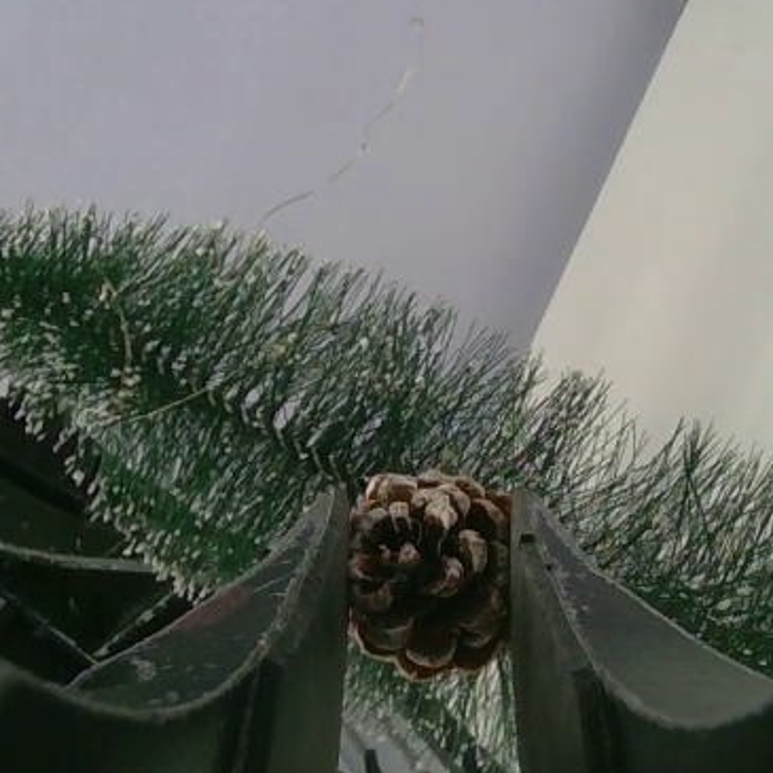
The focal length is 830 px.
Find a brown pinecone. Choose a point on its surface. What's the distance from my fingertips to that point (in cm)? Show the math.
Where the fingertips would meet: pixel (436, 513), depth: about 14.9 cm
Brown pinecone: pixel (430, 570), depth: about 13.9 cm
Forward = object depth - fingertip depth = 13.9 - 14.9 = -1.0 cm
Right of the fingertips: about -0.1 cm
Down from the fingertips: about 0.8 cm
Distance = sqrt(forward^2 + right^2 + down^2) = sqrt((-1.0)^2 + (-0.1)^2 + 0.8^2) = 1.3 cm
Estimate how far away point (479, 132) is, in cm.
75.2
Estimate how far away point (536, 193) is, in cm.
78.3
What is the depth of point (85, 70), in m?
0.61
